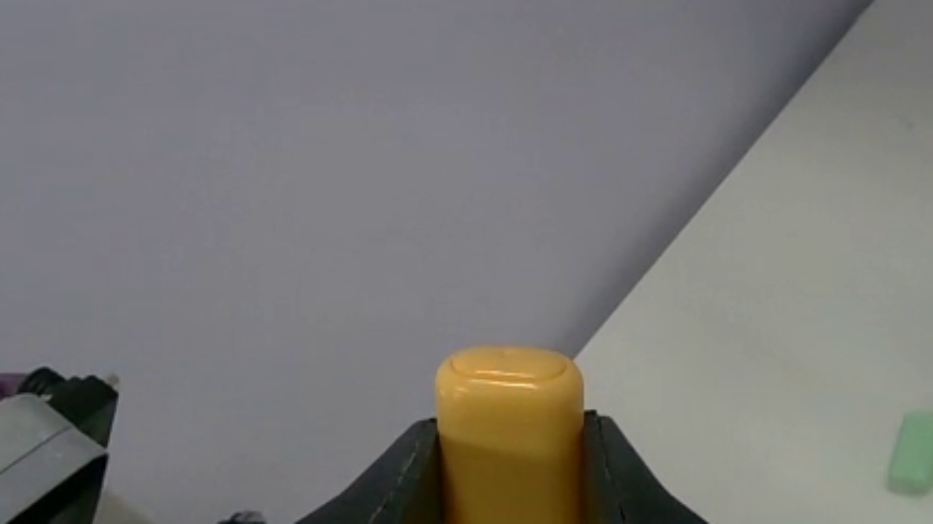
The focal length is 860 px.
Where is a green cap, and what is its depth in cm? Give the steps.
Location: (923, 453)
Edges: (907, 494), (930, 413)
Size in the image = √((930 − 907)² + (494 − 413)²) = 84 px
Physical size ≈ 4.7 cm
Distance = focal length × physical size / size in the image = 860 × 4.7 / 84 = 48.1 cm
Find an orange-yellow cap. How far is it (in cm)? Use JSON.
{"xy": [507, 486], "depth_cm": 13.6}
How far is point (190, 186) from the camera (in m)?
0.553
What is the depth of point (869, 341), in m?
0.527
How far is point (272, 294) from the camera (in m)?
0.600
